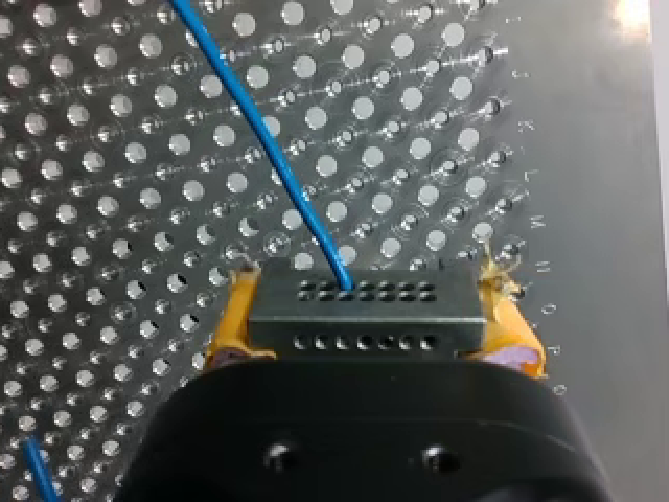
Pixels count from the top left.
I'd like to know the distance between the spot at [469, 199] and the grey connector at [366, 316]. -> Somewhere around 0.187m.
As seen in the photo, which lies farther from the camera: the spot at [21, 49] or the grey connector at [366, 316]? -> The spot at [21, 49] is further away.
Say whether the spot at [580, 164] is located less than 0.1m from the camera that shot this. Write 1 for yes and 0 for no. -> 0
